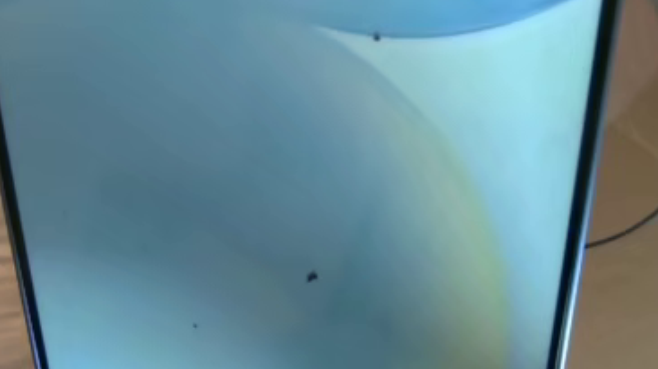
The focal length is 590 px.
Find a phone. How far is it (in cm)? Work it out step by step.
Position in the image: (294, 81)
Opposite edges: (11, 232), (583, 232)
Span in pixels = 583 - 11 = 572 px
Real span: about 7.3 cm
Depth = focal length * real span / span in pixels = 590 * 7.3 / 572 = 7.5 cm
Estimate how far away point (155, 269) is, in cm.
7.7
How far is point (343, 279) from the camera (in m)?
0.079
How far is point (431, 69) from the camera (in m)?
0.069
